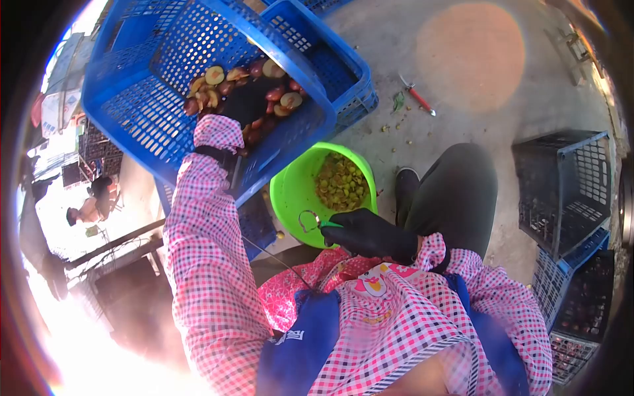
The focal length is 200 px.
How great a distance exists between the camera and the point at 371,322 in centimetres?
20.5

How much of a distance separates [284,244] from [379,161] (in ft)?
1.775

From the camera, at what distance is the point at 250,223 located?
77.8 centimetres

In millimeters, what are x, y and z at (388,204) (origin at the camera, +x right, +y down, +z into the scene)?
(219, 3, 691)

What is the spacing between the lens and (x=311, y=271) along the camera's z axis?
474 mm

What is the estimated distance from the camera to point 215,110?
484 mm

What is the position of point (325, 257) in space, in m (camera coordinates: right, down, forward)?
(-0.003, 0.137, 0.497)

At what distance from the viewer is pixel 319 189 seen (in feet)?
2.390

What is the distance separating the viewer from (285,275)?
505 mm

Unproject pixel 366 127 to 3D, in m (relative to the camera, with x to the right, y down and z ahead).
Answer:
(0.136, -0.257, 0.645)

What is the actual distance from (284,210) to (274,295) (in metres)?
0.238

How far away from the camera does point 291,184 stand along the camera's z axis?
23.54 inches

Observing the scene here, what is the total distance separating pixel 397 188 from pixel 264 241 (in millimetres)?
563

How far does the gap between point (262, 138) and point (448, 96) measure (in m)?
0.610

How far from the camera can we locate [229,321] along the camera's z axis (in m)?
0.185

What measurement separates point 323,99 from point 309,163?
0.414 m

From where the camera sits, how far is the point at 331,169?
2.305ft
